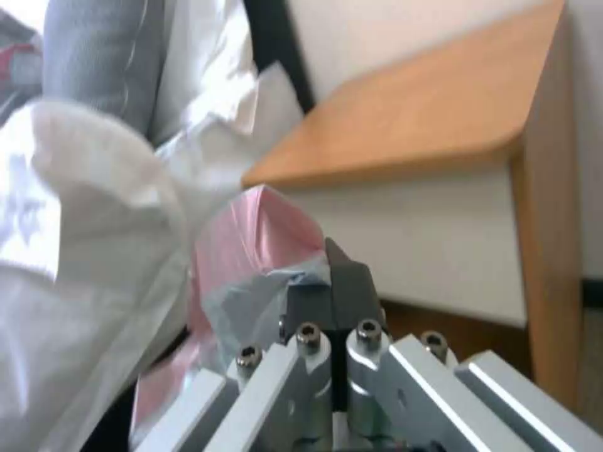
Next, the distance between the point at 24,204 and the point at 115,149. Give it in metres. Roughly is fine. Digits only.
0.09
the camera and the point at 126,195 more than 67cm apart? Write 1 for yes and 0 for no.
0
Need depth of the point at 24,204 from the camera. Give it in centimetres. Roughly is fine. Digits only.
31
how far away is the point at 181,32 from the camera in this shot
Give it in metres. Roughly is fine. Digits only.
0.60
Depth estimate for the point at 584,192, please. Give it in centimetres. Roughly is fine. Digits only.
51
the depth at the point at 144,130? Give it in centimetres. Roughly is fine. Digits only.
59
